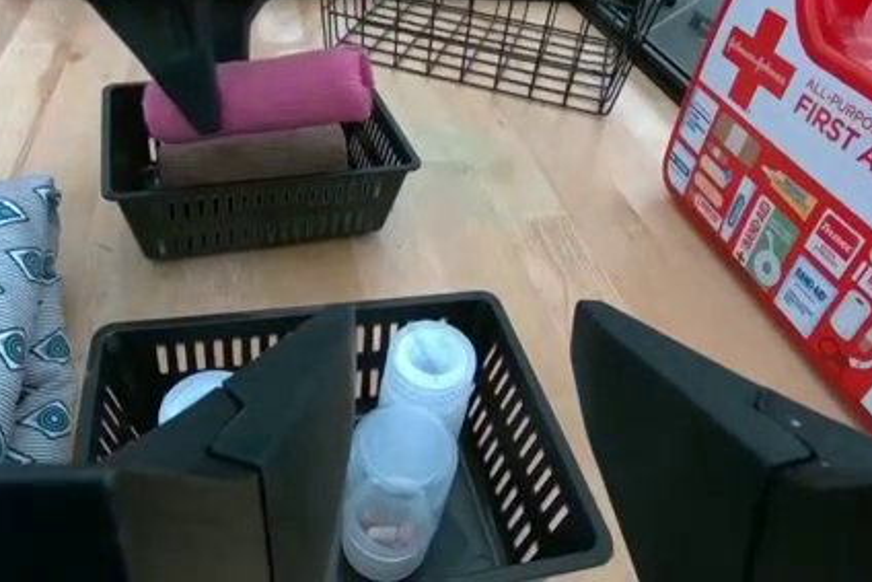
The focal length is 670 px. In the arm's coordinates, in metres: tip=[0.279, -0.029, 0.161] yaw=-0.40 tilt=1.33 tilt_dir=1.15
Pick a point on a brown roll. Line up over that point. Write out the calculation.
Brown roll: at (253, 157)
Spot straight below the gripper: below the image
Error right in the image ≈ -0.085 m
Error up in the image ≈ 0.246 m
Image right, in the arm's axes = (cos(yaw), sin(yaw)) = (cos(-0.40), sin(-0.40)) = (0.921, -0.389)
Image up, in the arm's axes = (-sin(yaw), cos(yaw)) = (0.389, 0.921)
Move = error right × image right + error up × image up = -0.085 × (0.921, -0.389) + 0.246 × (0.389, 0.921) = (0.017, 0.260) m
New position = tip + move = (0.279, -0.029) + (0.017, 0.260) = (0.296, 0.231) m
Length of the move = √(0.017² + 0.260²) = 0.261 m
Lined up to begin with (within 0.02 m)? 0.261 ≥ 0.02, so no
